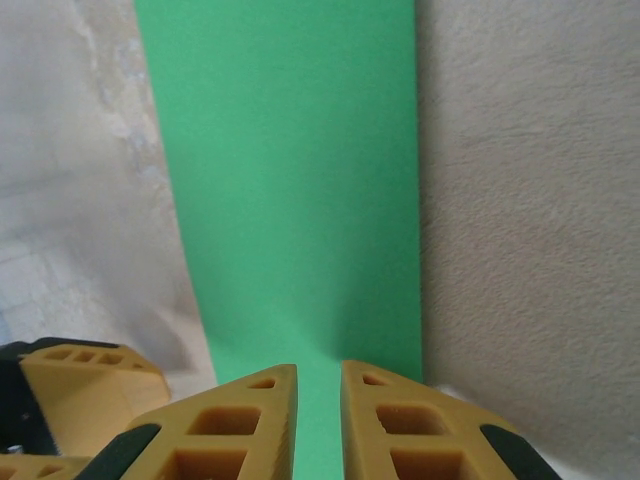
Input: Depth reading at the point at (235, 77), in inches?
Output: 4.1
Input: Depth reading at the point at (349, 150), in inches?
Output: 3.5
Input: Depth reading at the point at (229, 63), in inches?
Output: 4.1
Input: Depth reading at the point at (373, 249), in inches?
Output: 3.6
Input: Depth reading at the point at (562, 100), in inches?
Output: 2.4
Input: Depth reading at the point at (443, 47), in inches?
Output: 2.7
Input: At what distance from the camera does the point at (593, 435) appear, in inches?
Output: 2.9
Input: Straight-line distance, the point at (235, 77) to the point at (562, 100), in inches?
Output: 3.0
